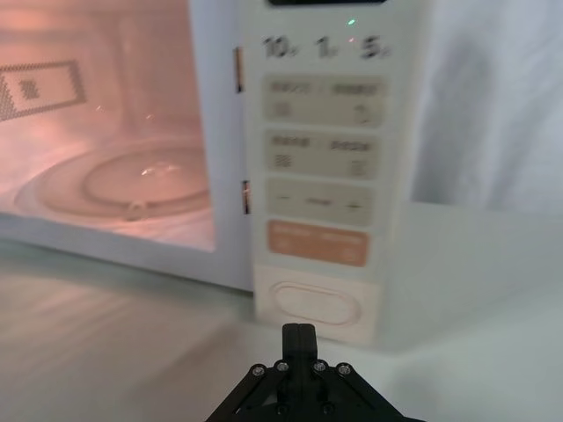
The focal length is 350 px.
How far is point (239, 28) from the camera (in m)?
0.16
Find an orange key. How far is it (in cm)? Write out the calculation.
Pixel: (316, 244)
Edges: (268, 235), (367, 250)
Size in pixels = √((367 - 268)² + (250 - 235)²) = 100 px
True size ≈ 5.7 cm
Distance from the camera = focal length × true size / size in pixels = 350 × 5.7 / 100 = 19.9 cm
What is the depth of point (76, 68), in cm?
44.4
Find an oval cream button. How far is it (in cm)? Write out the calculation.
Pixel: (316, 304)
Edges: (274, 295), (359, 313)
Size in pixels = √((359 - 274)² + (313 - 295)²) = 87 px
True size ≈ 5.5 cm
Distance from the camera = focal length × true size / size in pixels = 350 × 5.5 / 87 = 22.1 cm
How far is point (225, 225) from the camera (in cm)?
21.6
